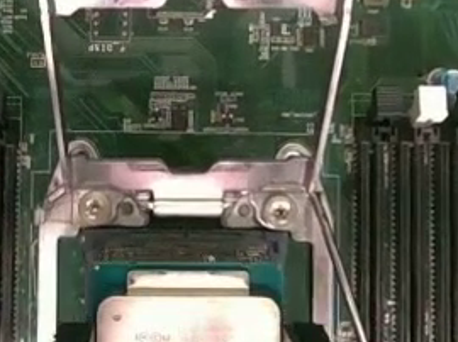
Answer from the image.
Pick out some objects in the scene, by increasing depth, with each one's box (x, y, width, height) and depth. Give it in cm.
1. silver screw: [263, 195, 32, 34]; 16.9 cm
2. silver screw: [78, 191, 32, 32]; 17.0 cm

